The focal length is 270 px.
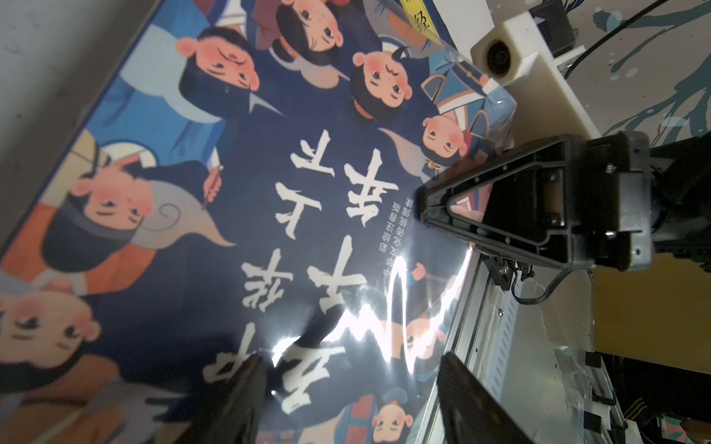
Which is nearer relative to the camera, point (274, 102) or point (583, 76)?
point (274, 102)

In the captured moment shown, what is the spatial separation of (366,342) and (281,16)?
135 millimetres

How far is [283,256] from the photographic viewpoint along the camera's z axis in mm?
106

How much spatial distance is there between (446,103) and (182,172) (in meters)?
0.134

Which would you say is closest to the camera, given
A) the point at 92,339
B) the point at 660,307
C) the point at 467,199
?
the point at 92,339

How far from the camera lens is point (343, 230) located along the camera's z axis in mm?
119

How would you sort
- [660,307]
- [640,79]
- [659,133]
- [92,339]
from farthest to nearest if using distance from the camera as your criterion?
[660,307] > [659,133] > [640,79] > [92,339]

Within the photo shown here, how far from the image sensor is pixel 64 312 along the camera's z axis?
72mm

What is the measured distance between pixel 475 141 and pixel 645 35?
0.509m

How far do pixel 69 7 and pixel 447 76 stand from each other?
0.569 feet

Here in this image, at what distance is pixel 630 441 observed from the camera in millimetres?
678

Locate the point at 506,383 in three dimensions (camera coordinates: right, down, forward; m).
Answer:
(0.182, 0.182, 0.334)

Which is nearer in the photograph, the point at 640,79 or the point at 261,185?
the point at 261,185

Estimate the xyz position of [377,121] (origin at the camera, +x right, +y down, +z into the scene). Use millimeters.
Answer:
(10, -46, 128)

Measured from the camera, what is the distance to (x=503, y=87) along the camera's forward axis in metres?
0.170

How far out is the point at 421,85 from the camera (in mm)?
141

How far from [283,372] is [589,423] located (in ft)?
2.415

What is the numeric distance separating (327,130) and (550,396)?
1.767 feet

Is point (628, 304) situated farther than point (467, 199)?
Yes

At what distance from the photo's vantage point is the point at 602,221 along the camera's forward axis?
0.142m

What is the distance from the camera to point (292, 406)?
0.107 m

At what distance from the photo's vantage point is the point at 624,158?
0.439 ft

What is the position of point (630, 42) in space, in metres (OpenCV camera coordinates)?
(0.441, -0.270, 0.427)
